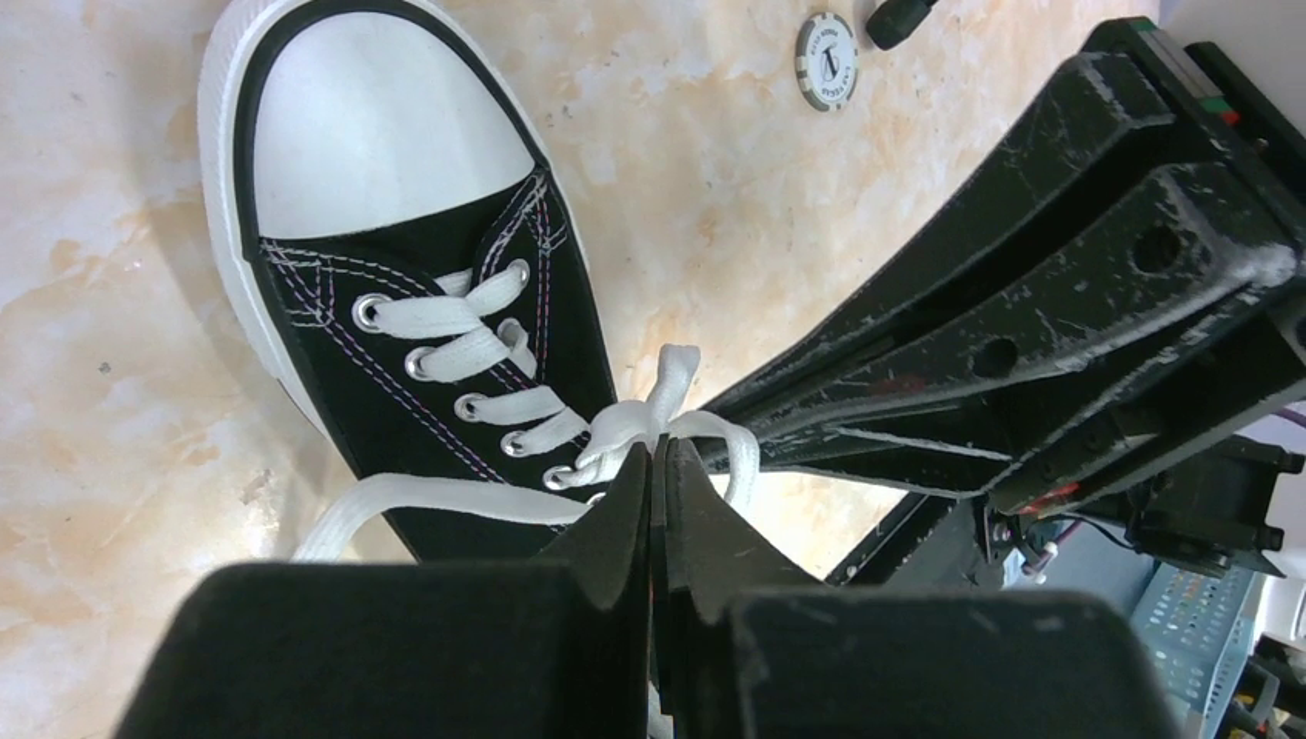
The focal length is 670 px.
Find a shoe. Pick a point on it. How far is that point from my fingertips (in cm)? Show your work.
Where the fingertips would meet: pixel (664, 456), depth ≈ 14.9 cm
Shoe: pixel (401, 257), depth ≈ 15.2 cm
Ahead = object depth − fingertip depth = 15.2 − 14.9 = 0.3 cm
Right of the fingertips ≈ -6.0 cm
Down from the fingertips ≈ -4.5 cm
Distance = √(ahead² + right² + down²) = √(0.3² + (-6.0)² + (-4.5)²) = 7.5 cm
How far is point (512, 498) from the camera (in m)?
0.171
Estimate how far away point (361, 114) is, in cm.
14.1
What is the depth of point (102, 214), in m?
0.147
